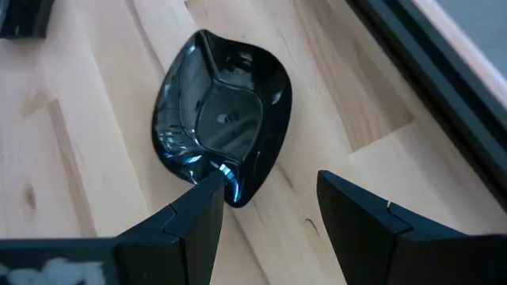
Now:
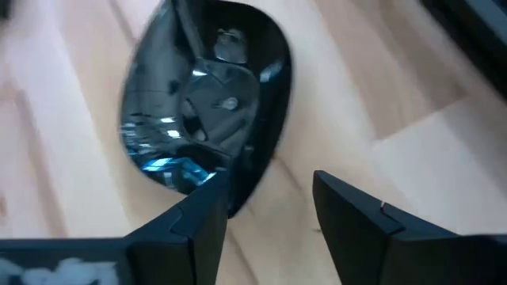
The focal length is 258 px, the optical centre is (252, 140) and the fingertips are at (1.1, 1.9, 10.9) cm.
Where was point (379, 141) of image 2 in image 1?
[354, 152]
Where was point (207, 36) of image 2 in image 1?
[223, 67]
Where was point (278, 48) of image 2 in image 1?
[282, 82]
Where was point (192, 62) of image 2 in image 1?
[210, 86]
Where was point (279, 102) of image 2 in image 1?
[281, 122]
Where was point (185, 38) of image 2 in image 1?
[208, 70]
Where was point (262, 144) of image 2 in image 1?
[267, 153]
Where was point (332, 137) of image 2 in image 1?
[319, 148]
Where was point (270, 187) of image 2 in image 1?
[271, 186]
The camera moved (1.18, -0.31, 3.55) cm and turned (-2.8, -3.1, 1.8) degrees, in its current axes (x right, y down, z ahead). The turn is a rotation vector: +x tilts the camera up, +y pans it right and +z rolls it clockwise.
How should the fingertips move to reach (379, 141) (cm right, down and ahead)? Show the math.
Match in image 1: (354, 152)
Lens distortion: small
Without the rotation = (354, 152) rotated by (2.8, 3.1, -1.8) degrees = (371, 136)
Disparity in x = 371 - 379 = -8 px, too small to triangulate
Estimated depth: about 11.3 cm
Right of the camera = (x - centre x) * depth / focal length = (379 - 252) * 11.3 / 258 = 5.6 cm
Down from the camera = (y - centre y) * depth / focal length = (141 - 140) * 11.3 / 258 = 0.0 cm
Offset = (right, down, depth) - fingertips = (5.6, 0.0, 11.3) - (1.1, 1.9, 10.9) = (4.5, -1.9, 0.4) cm
Between the fingers? maybe
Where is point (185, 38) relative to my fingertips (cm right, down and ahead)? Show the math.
Match in image 1: (208, 70)
Lens distortion: small
Without the rotation = (208, 70) rotated by (2.8, 3.1, -1.8) degrees = (219, 58)
Disparity in x = 219 - 185 = 34 px
Pixels from centre = 219 - 252 = -33 px
Depth = (focal length * move right - pixels from centre * move ahead) / disparity = (258 * 1.18 - (-33) * 3.55) / 34 = (304.44 - (-117.15)) / 34 = 421.59 / 34 = 12.4 cm
Right of the camera = (x - centre x) * depth / focal length = (185 - 252) * 12.4 / 258 = -3.2 cm
Down from the camera = (y - centre y) * depth / focal length = (38 - 140) * 12.4 / 258 = -4.9 cm
Offset = (right, down, depth) - fingertips = (-3.2, -4.9, 12.4) - (1.1, 1.9, 10.9) = (-4.3, -6.8, 1.5) cm
Between the fingers? no
